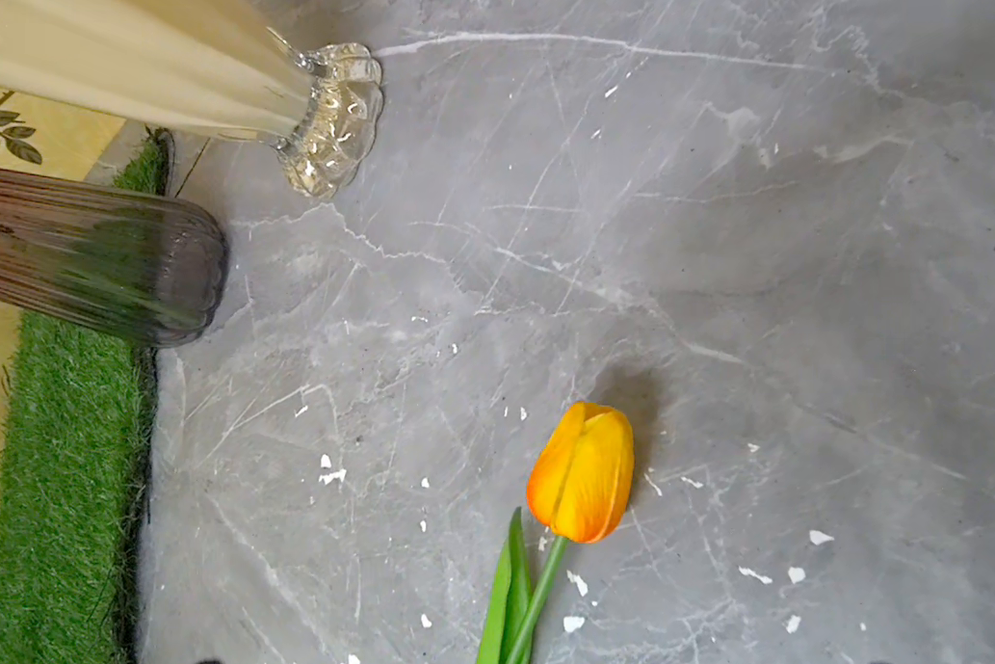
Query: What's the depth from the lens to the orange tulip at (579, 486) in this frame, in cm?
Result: Around 22.1 centimeters
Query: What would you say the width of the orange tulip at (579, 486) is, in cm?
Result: Around 3.2 centimeters
